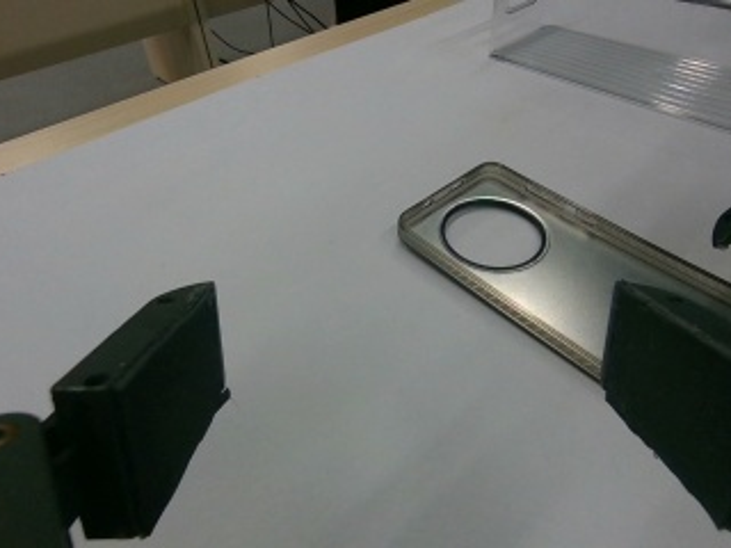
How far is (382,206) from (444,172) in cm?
5.1

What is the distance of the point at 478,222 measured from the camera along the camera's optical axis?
270 mm

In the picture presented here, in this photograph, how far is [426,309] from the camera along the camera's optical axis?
228 millimetres

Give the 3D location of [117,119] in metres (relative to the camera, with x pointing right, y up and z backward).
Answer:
(-0.208, 0.130, -0.419)

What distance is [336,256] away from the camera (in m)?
0.257

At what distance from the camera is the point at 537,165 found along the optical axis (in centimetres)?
30.6

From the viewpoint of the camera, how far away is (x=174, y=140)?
351 millimetres

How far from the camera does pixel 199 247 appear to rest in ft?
0.875

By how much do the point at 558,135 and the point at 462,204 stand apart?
107mm

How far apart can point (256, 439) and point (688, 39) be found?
0.422 meters

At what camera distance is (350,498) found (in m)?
0.168

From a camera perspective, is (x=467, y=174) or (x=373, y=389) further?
(x=467, y=174)

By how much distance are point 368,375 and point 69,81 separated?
8.013ft

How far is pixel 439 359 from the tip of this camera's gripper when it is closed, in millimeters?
101

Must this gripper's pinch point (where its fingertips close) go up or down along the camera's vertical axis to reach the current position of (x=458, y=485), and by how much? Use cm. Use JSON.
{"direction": "down", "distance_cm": 6.5}

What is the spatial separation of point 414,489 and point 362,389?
0.147 ft

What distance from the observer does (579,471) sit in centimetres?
17.1

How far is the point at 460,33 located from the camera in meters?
0.474

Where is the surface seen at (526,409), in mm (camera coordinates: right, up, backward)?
(62, -52, -189)

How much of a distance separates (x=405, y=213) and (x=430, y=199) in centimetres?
2.0

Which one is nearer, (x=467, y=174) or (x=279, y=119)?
(x=467, y=174)

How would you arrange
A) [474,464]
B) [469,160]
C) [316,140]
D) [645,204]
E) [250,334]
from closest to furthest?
[474,464]
[250,334]
[645,204]
[469,160]
[316,140]

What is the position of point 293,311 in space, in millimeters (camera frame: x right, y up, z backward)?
(-33, -17, -231)

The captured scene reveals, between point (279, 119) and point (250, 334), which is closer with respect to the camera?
point (250, 334)

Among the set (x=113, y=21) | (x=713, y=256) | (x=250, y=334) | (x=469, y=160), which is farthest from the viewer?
(x=113, y=21)

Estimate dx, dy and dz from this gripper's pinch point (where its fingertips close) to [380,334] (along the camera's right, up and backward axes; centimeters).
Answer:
(-0.5, -1.9, -10.6)

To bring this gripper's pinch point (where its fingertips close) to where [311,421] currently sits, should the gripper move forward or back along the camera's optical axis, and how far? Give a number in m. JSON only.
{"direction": "forward", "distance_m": 0.077}
